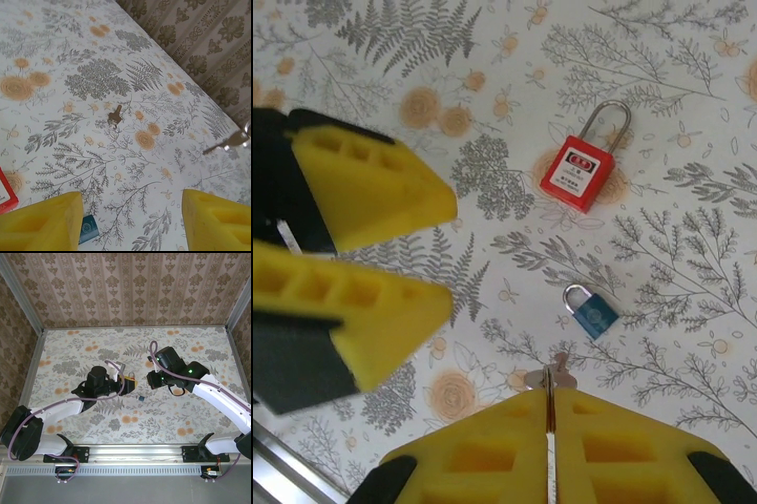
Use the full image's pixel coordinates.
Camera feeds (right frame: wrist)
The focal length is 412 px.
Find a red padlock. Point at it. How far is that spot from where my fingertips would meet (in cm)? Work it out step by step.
Where the fingertips would meet: at (549, 408), depth ≈ 9.3 cm
Red padlock: at (576, 175), depth ≈ 29.9 cm
Ahead = object depth - fingertip depth = 29.9 - 9.3 = 20.6 cm
Right of the fingertips ≈ 2.2 cm
Down from the fingertips ≈ -9.1 cm
Straight-line distance = √(ahead² + right² + down²) = √(20.6² + 2.2² + (-9.1)²) = 22.6 cm
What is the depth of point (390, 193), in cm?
16.2
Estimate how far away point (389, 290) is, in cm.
12.4
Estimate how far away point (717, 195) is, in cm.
29.0
